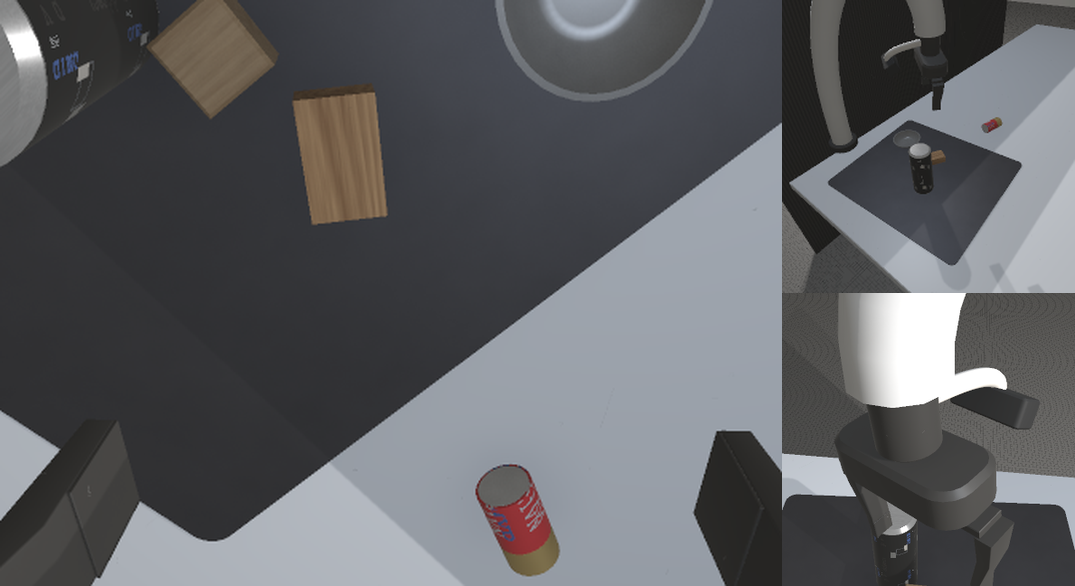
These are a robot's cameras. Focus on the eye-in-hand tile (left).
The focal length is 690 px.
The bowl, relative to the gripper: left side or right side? Hmm, right.
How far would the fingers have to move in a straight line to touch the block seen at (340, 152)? 19 centimetres from the fingertips.
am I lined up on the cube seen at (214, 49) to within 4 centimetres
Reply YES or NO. NO
